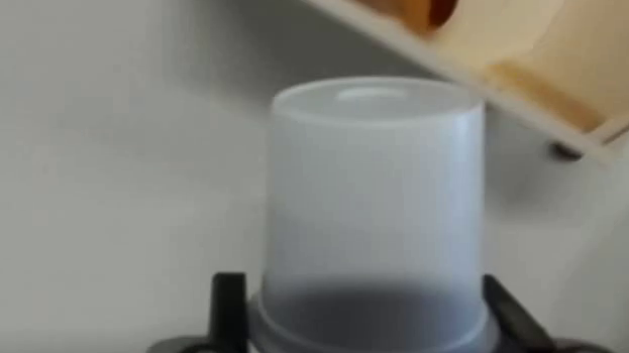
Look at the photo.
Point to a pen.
I can't see the pen here.

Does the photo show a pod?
yes

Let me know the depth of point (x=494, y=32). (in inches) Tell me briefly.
I'd estimate 10.0 inches.

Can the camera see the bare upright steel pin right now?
no

